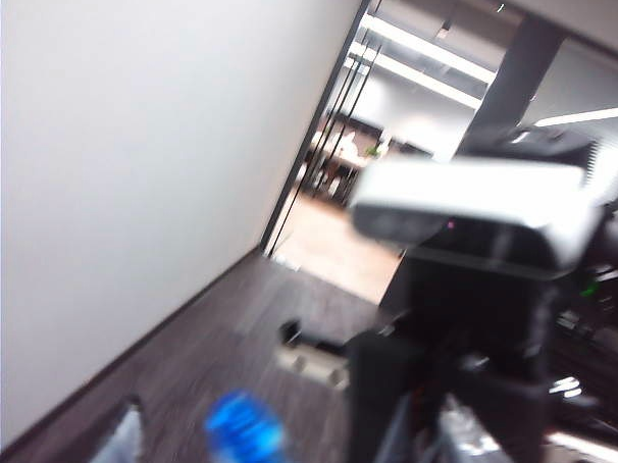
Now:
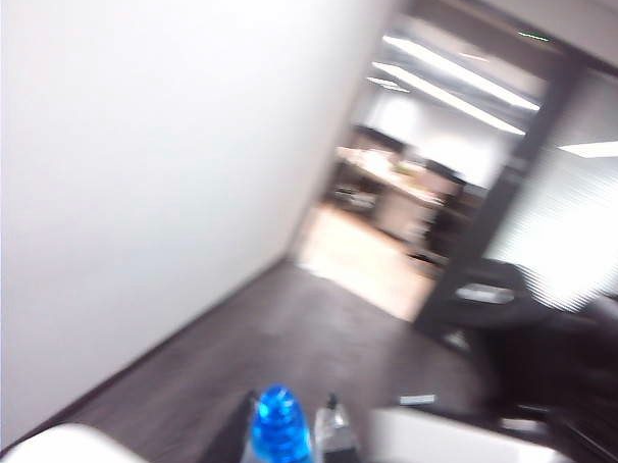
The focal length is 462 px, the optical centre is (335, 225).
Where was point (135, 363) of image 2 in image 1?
[97, 378]
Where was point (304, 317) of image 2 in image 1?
[277, 312]
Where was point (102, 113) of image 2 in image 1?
[17, 114]
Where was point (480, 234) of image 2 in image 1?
hidden
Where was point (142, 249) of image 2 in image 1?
[86, 258]
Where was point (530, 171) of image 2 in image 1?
hidden
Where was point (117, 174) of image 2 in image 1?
[45, 180]
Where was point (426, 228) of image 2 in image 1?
hidden
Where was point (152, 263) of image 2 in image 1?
[101, 273]
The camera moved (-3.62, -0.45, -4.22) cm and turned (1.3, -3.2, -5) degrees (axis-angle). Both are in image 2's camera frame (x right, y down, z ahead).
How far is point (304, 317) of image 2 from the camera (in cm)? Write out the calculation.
Match in image 1: (277, 312)
Lens distortion: small
Corrected for the turn = (277, 312) rotated by (-1.3, 3.2, 5) degrees = (295, 318)
Disparity in x = 295 - 304 = -9 px, too small to triangulate
Estimated depth: about 208.7 cm
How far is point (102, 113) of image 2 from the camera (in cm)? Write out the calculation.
Match in image 1: (17, 114)
Lens distortion: small
Corrected for the turn = (17, 114) rotated by (-1.3, 3.2, 5) degrees = (65, 104)
Disparity in x = 65 - 102 = -37 px
Pixels from centre = 65 - 335 = -270 px
Depth = (focal length * move right - pixels from centre * move ahead) / disparity = (462 * (-3.62) - (-270) * (-4.22)) / (-37) = (-1672.44 - 1139.4) / (-37) = -2811.84 / (-37) = 76.0 cm
